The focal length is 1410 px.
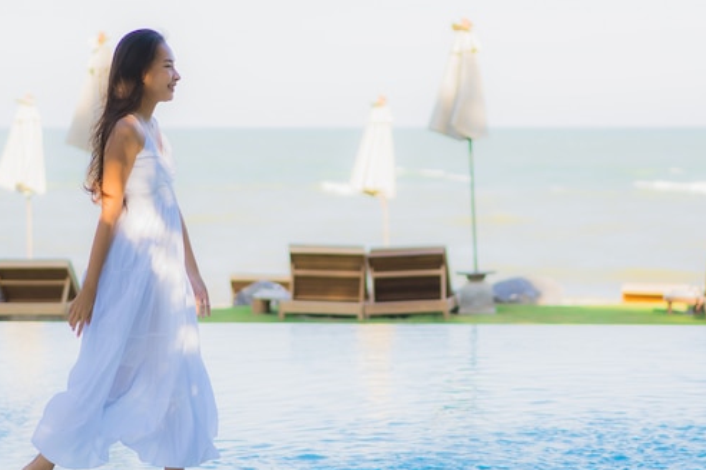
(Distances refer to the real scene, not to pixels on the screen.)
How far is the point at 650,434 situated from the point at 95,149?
120 inches

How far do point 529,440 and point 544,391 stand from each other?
4.61 feet

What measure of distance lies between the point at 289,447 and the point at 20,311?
605 centimetres

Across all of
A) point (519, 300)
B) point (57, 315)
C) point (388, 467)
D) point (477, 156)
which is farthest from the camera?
point (477, 156)

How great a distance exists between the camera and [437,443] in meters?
5.89

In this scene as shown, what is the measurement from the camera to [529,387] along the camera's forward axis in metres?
7.47

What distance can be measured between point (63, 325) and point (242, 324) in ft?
4.40

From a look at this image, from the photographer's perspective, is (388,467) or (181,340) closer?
(181,340)

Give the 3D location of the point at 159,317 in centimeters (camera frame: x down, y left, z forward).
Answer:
(23, 55, 403)

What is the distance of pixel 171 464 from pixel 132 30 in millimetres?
1238

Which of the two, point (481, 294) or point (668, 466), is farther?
point (481, 294)

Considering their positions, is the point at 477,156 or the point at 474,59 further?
the point at 477,156

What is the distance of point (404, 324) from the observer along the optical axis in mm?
10702

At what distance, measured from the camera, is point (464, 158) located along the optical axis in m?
59.6

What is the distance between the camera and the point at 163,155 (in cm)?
412

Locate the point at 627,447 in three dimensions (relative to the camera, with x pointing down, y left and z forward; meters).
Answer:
(0.88, -1.13, 5.79)

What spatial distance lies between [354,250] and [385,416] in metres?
4.95

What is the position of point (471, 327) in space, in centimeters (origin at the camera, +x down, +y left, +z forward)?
(69, -88, 1048)

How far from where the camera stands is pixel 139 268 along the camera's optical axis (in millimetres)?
4026

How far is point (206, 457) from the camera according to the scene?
4.06 metres

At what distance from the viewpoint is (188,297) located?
13.5 feet

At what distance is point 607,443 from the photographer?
5.88m

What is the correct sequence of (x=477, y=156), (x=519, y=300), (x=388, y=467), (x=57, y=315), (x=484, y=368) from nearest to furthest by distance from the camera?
(x=388, y=467)
(x=484, y=368)
(x=57, y=315)
(x=519, y=300)
(x=477, y=156)
